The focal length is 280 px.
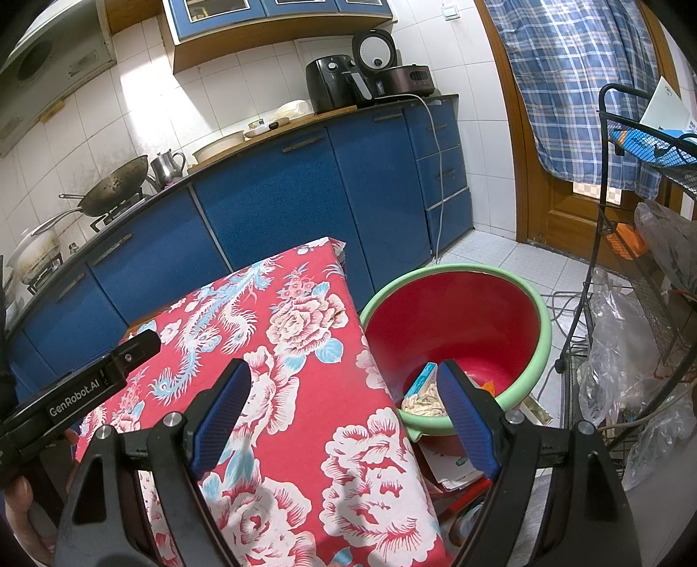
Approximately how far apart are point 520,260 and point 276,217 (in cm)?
111.5

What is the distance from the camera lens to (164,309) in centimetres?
53.5

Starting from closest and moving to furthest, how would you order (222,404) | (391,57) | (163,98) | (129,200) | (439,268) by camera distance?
(222,404) < (439,268) < (129,200) < (163,98) < (391,57)

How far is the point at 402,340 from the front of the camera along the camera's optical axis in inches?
17.39

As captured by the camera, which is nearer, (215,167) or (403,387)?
(403,387)

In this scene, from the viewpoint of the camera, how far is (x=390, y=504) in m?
0.150

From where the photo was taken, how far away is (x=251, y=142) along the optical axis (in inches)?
26.33

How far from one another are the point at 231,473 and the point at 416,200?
1.164 metres

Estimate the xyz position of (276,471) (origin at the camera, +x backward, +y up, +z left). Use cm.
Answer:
(-19.4, -16.5, 6.3)

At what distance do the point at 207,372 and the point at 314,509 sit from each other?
0.797ft

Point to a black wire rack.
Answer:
(637, 269)

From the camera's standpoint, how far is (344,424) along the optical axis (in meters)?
0.220

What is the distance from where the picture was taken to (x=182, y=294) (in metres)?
0.708

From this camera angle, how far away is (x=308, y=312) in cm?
37.3

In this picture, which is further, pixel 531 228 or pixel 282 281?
pixel 531 228

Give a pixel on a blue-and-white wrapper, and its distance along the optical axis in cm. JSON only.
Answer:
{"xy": [421, 381], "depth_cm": 46.1}

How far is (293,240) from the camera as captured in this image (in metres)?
0.874

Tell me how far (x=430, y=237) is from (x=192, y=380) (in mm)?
1187

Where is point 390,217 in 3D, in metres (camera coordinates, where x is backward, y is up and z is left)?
(-1.088, 0.267, -0.172)
